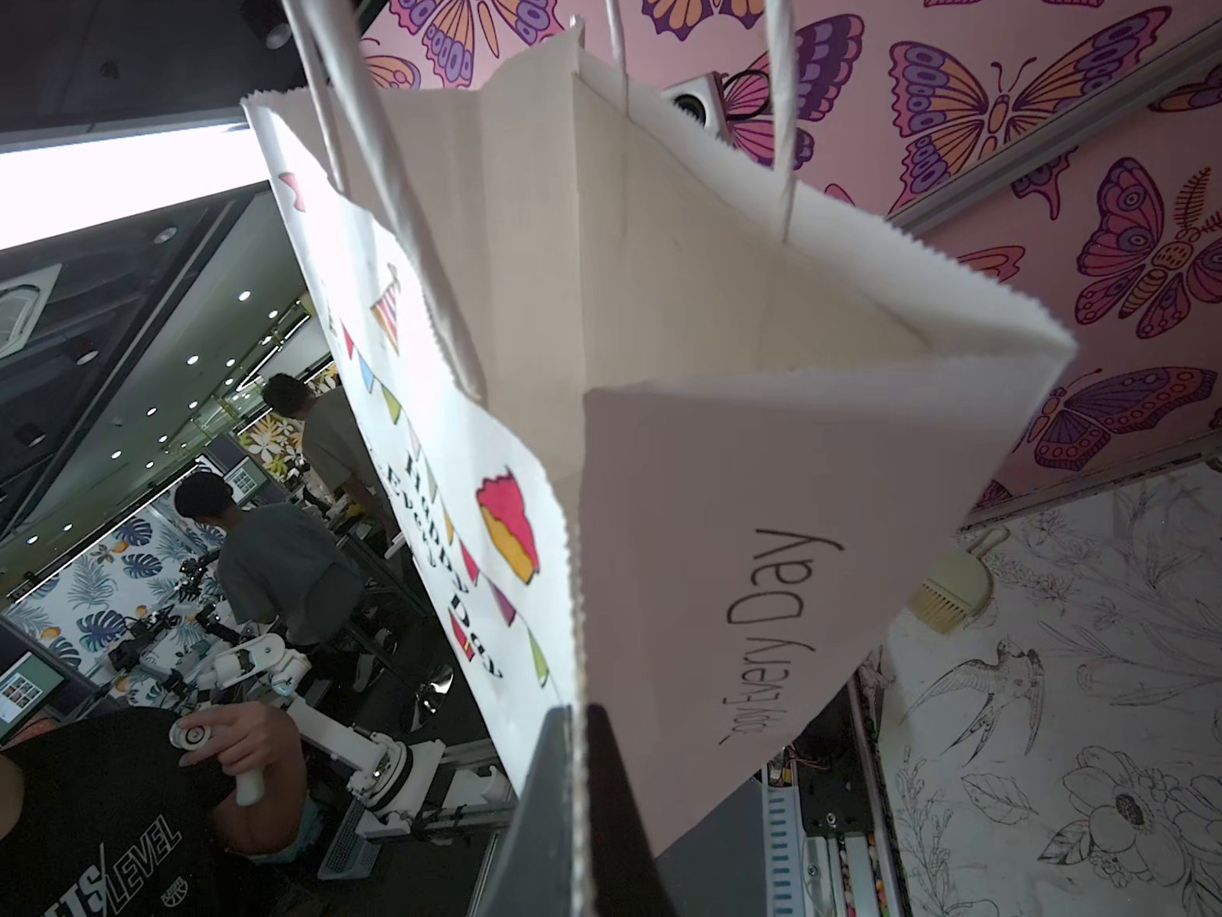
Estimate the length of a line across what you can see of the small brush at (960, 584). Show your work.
Physical size: about 16.2 cm
Opposite edges: (929, 628), (1003, 528)
Size in pixels = sqrt((1003 - 929)^2 + (628 - 528)^2) = 124 px
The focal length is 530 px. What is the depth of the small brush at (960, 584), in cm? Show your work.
Distance from the camera = focal length * physical size / size in pixels = 530 * 16.2 / 124 = 69.2 cm
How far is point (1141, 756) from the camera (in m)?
0.462
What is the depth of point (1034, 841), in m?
0.466
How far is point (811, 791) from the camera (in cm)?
60.2
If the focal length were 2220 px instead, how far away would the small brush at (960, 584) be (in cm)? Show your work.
Distance from the camera = focal length * physical size / size in pixels = 2220 * 16.2 / 124 = 290.0 cm
